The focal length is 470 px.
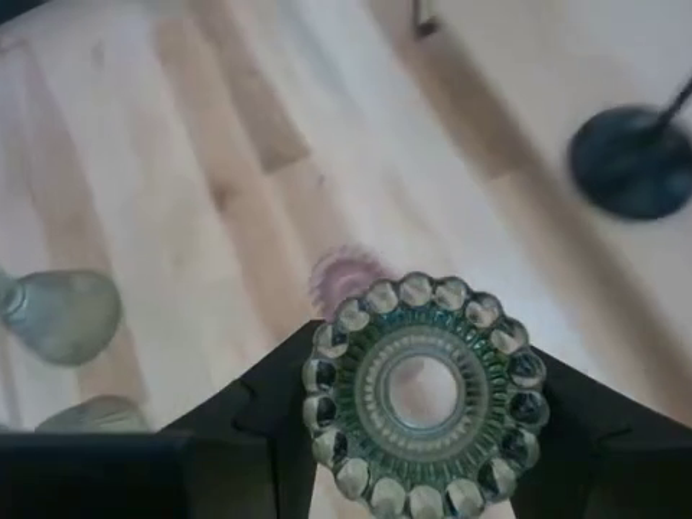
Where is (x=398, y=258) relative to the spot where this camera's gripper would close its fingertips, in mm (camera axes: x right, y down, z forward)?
(22, -19, 203)

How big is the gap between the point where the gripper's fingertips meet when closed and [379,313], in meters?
0.03

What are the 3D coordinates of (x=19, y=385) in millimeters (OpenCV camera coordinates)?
(-231, 89, 333)

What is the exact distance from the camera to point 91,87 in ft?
1.36

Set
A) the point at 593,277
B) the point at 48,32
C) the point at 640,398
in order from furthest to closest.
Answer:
the point at 48,32
the point at 593,277
the point at 640,398

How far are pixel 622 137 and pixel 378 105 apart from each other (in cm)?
17.2

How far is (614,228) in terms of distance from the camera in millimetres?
247

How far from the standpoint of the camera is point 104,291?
0.34 m

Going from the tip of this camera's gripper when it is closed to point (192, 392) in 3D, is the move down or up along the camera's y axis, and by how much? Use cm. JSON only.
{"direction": "down", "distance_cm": 6.9}

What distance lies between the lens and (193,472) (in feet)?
0.13

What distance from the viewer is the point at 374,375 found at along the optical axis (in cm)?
7.7

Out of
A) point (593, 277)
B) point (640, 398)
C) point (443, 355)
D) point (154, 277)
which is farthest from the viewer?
point (154, 277)

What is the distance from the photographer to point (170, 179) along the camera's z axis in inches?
14.48

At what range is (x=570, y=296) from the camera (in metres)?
0.28

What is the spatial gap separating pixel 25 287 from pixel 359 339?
0.29 meters

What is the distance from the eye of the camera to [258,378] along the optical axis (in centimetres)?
7.5

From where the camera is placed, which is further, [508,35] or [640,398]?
[508,35]

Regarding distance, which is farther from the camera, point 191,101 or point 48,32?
point 48,32

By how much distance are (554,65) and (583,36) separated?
2.8 cm

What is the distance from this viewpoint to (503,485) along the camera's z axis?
0.07 metres

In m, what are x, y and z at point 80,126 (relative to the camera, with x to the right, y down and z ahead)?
(-0.228, -0.114, 0.404)

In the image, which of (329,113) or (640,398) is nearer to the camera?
(640,398)

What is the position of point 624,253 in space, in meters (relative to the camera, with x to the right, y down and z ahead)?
(0.147, -0.003, 0.241)

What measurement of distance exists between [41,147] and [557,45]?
1.352ft

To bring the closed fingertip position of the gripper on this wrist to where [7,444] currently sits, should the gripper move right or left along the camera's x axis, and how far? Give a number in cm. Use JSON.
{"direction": "left", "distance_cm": 3.9}

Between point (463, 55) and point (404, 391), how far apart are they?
0.29m

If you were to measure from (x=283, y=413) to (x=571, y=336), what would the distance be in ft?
0.84
